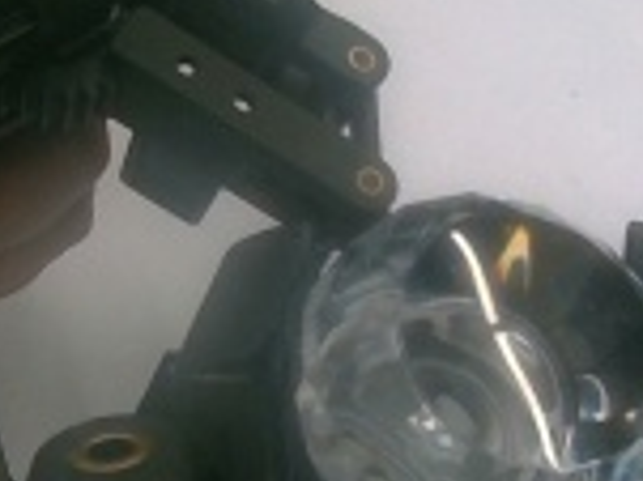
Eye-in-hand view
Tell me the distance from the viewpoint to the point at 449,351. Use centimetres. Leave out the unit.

8.6

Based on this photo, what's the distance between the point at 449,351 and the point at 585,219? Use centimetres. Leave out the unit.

24.7

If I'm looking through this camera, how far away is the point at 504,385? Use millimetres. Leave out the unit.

84

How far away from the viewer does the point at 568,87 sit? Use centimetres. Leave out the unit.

37.6

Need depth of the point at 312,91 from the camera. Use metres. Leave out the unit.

0.158

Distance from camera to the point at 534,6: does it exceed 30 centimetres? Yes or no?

yes

